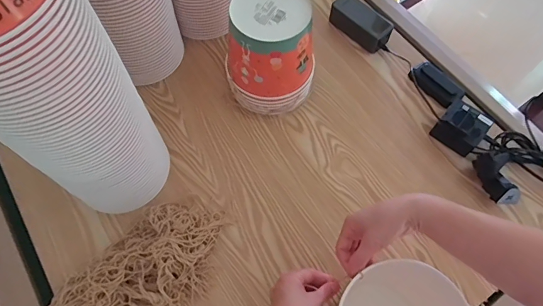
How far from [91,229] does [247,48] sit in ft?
1.29

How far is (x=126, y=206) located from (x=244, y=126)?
247 mm

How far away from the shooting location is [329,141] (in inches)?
27.85

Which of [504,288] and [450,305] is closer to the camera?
[504,288]

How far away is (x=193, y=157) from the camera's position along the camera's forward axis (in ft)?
2.25

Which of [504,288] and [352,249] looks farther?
[352,249]

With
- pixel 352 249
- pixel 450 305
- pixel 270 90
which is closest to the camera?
pixel 352 249

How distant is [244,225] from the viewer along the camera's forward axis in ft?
2.09

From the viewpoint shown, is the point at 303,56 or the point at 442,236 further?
the point at 303,56

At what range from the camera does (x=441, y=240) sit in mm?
449

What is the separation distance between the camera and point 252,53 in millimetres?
594

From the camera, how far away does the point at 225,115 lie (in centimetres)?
71.9

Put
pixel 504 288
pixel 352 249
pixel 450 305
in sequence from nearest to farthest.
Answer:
pixel 504 288
pixel 352 249
pixel 450 305

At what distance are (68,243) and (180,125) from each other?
0.887 ft

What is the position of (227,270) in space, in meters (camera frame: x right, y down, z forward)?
(-0.070, 0.185, 0.604)

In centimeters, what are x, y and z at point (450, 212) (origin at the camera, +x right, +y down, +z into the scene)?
(20.3, 6.7, 43.4)

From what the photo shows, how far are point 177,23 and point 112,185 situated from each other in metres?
0.35

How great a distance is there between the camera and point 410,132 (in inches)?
28.40

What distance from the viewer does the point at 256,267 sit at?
609 millimetres

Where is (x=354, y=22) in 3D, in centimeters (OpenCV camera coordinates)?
(17.0, -26.8, 77.8)

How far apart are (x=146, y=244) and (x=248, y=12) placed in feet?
1.28

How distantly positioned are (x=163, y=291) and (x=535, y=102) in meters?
1.23

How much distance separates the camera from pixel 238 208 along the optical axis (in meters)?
0.65
